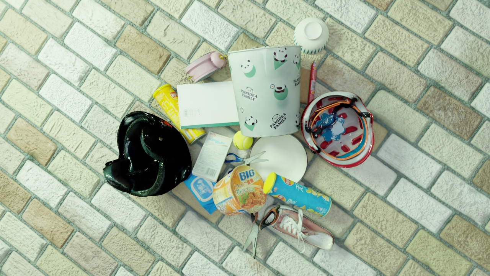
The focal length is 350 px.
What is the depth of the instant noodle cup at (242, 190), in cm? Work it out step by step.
Opposite edges: (212, 195), (266, 195)
Real size ~ 17.0 cm
Size in the image = 266 - 212 = 54 px
Depth = focal length * real size / size in the image = 350 * 17.0 / 54 = 110.2 cm
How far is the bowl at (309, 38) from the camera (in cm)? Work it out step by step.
Opposite edges: (311, 17), (311, 54)
Real size ~ 12.0 cm
Size in the image = 54 - 17 = 37 px
Depth = focal length * real size / size in the image = 350 * 12.0 / 37 = 113.5 cm
